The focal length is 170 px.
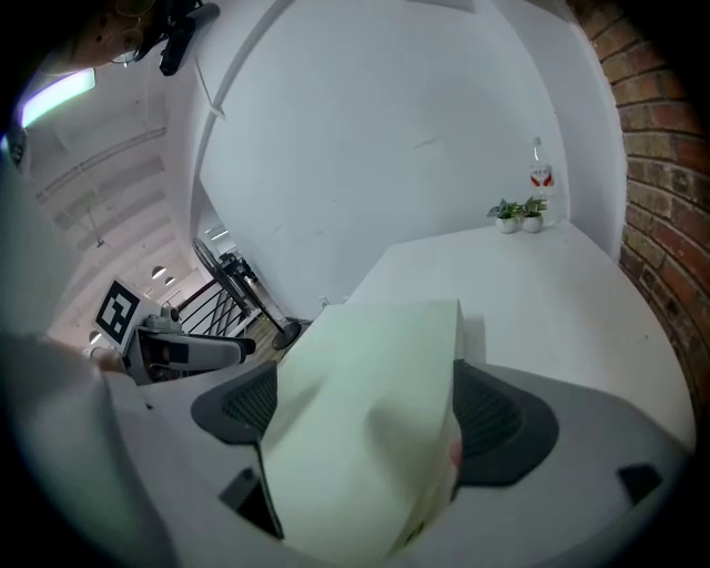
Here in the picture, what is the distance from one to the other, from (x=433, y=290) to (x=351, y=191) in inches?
23.57

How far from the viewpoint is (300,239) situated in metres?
1.073

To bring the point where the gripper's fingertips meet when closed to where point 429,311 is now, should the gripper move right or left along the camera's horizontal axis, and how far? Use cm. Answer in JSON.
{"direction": "right", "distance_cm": 8.8}

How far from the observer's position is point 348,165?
25.23 inches

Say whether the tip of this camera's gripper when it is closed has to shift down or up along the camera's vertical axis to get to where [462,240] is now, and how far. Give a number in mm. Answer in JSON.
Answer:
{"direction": "up", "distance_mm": 179}

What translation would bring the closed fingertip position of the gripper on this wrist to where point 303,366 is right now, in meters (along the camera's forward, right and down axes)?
(0.106, -0.069, 0.063)

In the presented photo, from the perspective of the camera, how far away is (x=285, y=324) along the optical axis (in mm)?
2089

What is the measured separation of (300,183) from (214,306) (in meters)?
3.304

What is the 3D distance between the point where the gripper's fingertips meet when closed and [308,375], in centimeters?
12.4

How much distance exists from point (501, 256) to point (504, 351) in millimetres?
244

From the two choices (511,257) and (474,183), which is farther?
(474,183)

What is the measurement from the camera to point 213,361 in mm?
121

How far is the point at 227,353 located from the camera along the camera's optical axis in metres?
0.131

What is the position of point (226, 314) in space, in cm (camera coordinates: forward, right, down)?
(284.5, -263.4, 64.6)

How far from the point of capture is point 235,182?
107.7 centimetres

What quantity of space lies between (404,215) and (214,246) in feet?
14.687

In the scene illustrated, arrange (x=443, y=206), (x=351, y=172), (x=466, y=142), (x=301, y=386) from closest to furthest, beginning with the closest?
(x=301, y=386), (x=466, y=142), (x=443, y=206), (x=351, y=172)

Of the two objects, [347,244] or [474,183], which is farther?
[347,244]

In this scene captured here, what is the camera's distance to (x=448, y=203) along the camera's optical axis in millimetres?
541

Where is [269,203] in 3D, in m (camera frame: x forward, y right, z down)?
(1.024, -0.619, -0.543)

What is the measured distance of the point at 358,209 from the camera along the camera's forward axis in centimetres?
74.4

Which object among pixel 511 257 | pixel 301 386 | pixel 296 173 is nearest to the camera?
pixel 301 386

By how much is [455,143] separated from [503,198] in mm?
239

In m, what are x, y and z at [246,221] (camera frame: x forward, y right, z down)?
(1.303, -1.002, -0.546)

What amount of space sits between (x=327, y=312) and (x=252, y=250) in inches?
65.82

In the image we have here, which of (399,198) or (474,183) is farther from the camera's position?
(399,198)

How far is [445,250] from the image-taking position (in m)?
0.448
